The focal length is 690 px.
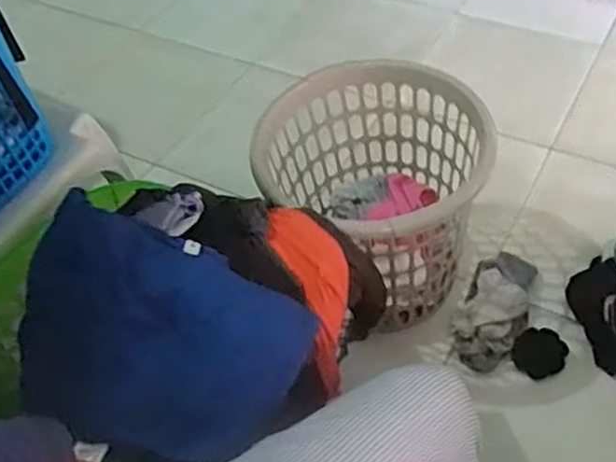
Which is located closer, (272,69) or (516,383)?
(516,383)

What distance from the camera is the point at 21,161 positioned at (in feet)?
3.166

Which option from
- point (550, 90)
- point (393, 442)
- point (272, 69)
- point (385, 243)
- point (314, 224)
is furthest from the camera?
point (272, 69)

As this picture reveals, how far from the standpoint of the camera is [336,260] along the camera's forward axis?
0.789 m

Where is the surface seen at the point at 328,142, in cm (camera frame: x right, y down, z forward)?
(3.7, -15.9, 123.6)

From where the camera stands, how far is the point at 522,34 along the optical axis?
1.717 metres

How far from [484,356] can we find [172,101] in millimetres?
1009

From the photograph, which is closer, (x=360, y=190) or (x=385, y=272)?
(x=385, y=272)

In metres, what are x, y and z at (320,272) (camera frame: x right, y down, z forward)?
(0.015, 0.045, 0.768)

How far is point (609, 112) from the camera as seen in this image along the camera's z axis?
1540 millimetres

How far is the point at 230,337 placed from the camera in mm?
678

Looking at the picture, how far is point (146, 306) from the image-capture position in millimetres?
681

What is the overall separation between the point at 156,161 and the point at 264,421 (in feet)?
3.298

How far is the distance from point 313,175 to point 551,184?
506 millimetres

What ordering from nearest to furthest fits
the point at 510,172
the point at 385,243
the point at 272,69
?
the point at 385,243 < the point at 510,172 < the point at 272,69

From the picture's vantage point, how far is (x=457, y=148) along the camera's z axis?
45.59 inches

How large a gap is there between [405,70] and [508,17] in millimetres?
744

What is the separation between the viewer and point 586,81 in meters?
1.582

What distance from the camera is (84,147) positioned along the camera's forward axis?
1024 millimetres

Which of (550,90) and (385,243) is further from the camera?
(550,90)

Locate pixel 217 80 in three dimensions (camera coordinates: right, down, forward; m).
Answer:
(-0.221, -0.374, 1.738)

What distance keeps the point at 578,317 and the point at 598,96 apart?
0.638m

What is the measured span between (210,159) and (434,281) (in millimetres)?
651
